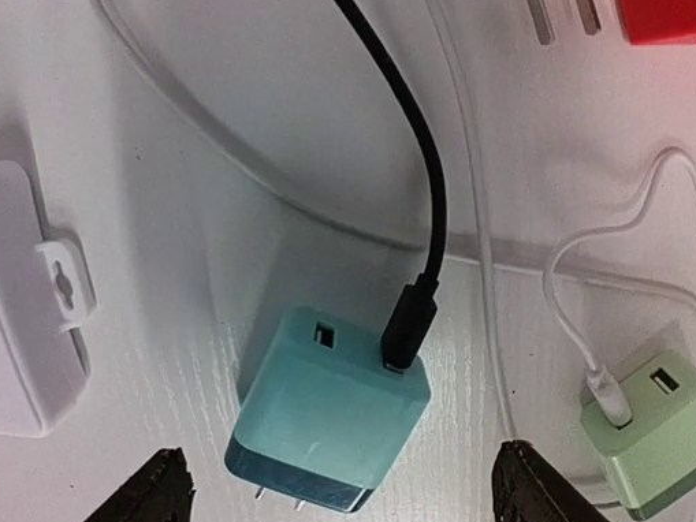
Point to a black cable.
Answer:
[435,185]

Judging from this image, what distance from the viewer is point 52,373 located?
118mm

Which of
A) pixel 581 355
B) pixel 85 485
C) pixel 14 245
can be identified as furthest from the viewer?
pixel 85 485

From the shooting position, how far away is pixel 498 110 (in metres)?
0.110

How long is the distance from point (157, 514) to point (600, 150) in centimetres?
13.5

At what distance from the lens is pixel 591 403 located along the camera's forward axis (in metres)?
0.135

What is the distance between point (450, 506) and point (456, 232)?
0.327ft

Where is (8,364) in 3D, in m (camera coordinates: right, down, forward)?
(-0.093, 0.030, 0.104)

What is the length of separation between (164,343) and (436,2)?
12.0 centimetres

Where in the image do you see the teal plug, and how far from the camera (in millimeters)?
(328, 405), 108 millimeters

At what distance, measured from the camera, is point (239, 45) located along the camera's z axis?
0.106m

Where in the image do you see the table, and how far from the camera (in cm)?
[192,114], 11.2 cm

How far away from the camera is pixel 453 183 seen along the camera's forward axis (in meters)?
0.116

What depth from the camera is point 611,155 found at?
11.2cm

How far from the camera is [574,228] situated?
11.9 cm

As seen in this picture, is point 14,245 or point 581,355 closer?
point 14,245

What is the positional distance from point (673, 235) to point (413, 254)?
0.266 feet

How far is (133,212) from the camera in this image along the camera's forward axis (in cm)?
12.0

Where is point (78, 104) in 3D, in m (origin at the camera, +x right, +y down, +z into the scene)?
(-0.075, -0.043, 0.111)
